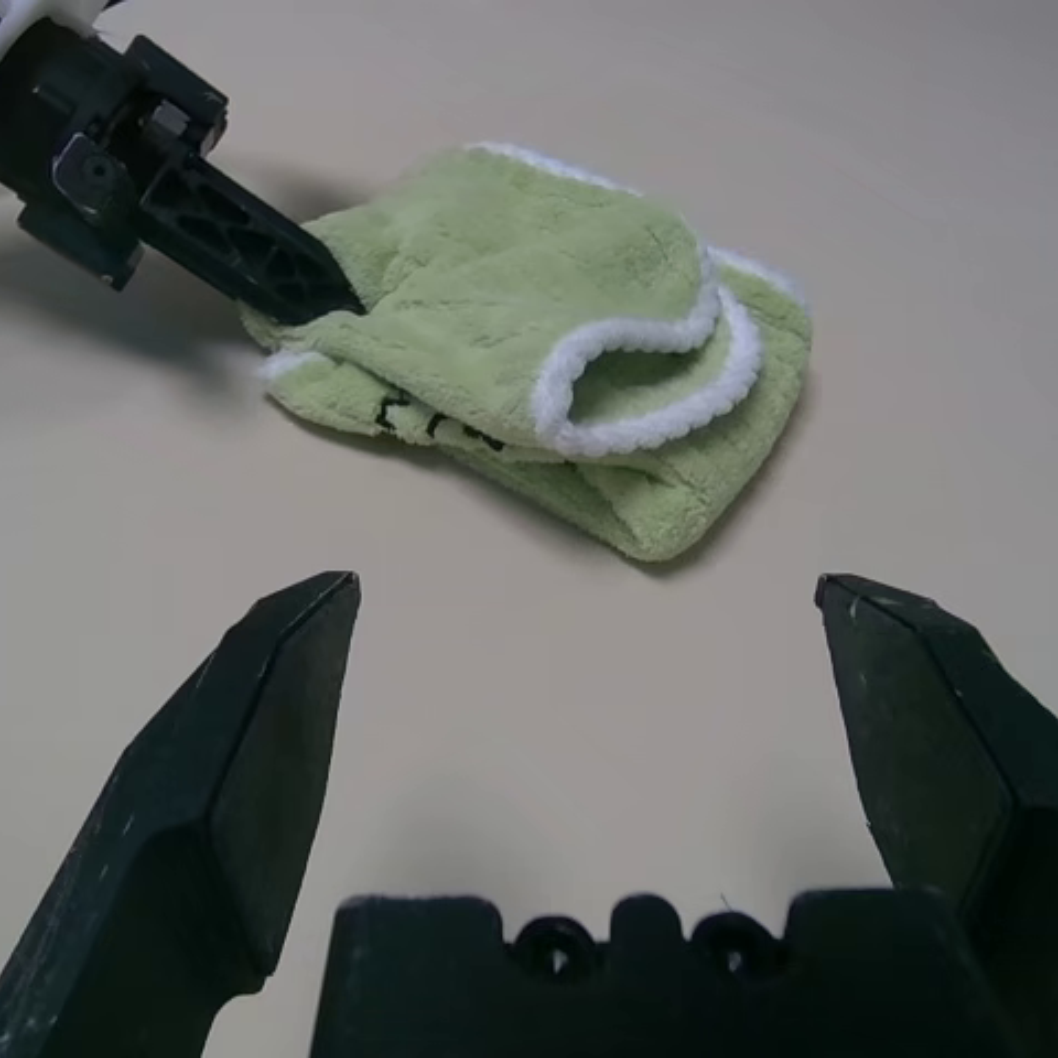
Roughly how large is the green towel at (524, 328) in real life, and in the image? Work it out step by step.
Real span ≈ 15.1 cm
Edge pixels: (329, 246), (778, 435)
Span in pixels = √((778 − 329)² + (435 − 246)²) = 487 px
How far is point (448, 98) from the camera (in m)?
0.436
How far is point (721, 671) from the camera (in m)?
0.218
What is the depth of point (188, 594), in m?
0.213
